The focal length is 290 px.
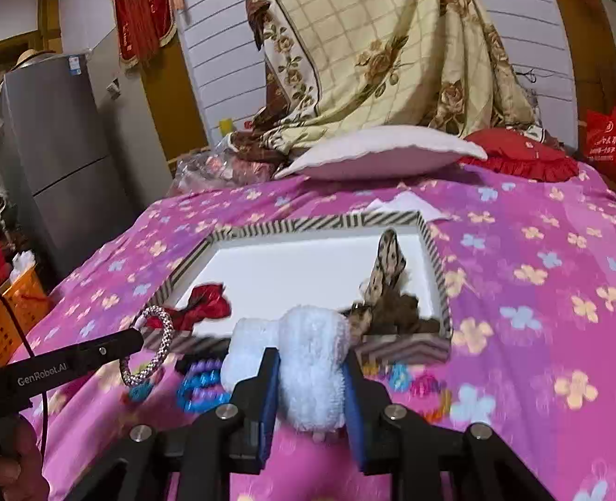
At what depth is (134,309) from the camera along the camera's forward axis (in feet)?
1.242

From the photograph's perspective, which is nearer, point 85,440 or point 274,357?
point 274,357

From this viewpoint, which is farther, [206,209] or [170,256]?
[206,209]

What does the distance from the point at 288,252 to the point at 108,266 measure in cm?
49.2

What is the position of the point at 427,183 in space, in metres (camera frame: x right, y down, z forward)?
(0.244, -0.144, 0.542)

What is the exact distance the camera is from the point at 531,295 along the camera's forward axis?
0.230 meters

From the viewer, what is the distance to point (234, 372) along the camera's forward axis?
11.8 centimetres

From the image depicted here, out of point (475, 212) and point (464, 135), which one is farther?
point (464, 135)

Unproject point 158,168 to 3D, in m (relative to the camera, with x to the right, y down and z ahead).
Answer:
(-0.910, -0.525, 1.532)

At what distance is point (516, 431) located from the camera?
12.4cm

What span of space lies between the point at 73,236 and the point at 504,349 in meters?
1.584

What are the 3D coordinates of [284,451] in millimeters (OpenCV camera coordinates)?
(-16, 138, 162)

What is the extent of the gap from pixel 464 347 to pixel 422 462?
188 mm

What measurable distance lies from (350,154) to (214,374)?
461 millimetres

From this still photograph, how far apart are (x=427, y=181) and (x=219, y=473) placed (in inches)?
23.74

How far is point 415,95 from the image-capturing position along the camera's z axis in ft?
2.503

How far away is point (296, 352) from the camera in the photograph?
0.353 feet

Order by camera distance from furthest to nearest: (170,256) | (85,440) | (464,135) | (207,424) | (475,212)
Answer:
(464,135), (170,256), (475,212), (85,440), (207,424)

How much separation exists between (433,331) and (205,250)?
1.170 ft

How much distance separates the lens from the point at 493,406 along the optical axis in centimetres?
14.9

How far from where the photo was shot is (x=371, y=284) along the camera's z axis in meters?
0.275

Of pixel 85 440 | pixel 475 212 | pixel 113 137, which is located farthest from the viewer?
pixel 113 137

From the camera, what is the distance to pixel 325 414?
0.093 meters
